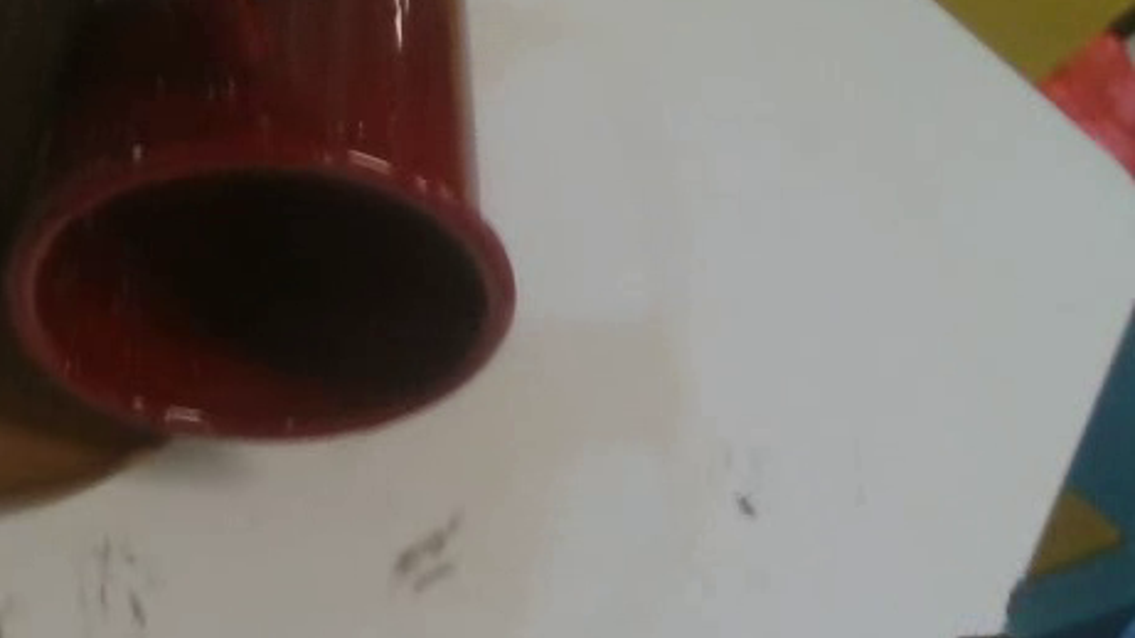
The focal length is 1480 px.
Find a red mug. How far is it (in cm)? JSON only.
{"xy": [257, 257], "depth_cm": 35.8}
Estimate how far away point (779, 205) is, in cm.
47.1
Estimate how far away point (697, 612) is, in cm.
40.7
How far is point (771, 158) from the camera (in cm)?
47.7
